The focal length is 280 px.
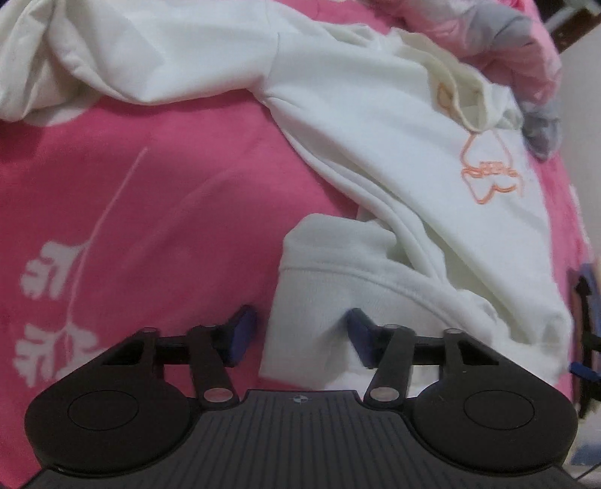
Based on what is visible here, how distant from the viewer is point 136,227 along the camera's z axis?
0.145 m

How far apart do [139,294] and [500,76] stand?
0.550 meters

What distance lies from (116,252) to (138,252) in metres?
0.014

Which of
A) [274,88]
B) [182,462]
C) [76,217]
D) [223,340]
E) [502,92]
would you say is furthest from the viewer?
[502,92]

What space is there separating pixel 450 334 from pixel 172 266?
0.464 ft

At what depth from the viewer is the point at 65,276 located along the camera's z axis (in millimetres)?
121

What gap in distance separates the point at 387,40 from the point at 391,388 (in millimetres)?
381

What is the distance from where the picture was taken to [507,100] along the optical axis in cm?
26.6

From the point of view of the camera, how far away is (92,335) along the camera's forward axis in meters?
0.119

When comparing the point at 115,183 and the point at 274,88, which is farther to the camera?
the point at 274,88

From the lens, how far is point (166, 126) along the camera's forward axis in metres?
0.167

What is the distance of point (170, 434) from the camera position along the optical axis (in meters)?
0.044

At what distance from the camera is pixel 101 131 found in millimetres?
149

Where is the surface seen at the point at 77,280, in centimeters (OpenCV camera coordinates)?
(-12.8, 1.8, 12.4)

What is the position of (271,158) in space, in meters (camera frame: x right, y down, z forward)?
(-0.020, -0.063, 0.188)

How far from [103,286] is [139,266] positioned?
0.026m

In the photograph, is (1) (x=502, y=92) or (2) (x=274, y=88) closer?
(2) (x=274, y=88)

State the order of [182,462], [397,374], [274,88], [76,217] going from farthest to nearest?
1. [274,88]
2. [76,217]
3. [397,374]
4. [182,462]

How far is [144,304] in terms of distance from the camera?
136 millimetres

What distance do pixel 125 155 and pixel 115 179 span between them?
18 mm

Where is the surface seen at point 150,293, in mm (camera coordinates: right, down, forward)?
(-83, 25, 139)

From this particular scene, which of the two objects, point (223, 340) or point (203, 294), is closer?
point (223, 340)

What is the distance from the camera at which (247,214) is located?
172 mm
